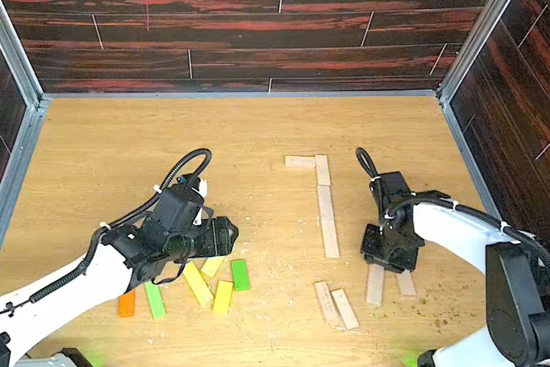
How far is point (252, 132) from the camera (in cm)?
114.3
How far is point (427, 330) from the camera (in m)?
0.83
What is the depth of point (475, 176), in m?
1.10
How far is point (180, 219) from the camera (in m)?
0.64
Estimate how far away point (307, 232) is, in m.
0.95
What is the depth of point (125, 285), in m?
0.57
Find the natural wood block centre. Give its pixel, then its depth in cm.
(327, 212), 98.1 cm
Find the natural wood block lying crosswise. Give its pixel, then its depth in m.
(291, 161), 1.060 m
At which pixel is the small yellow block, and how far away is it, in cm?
(222, 301), 85.1 cm
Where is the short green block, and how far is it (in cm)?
(240, 267), 90.0 cm
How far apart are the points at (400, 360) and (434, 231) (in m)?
0.30
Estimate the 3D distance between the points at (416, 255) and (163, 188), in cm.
51.3
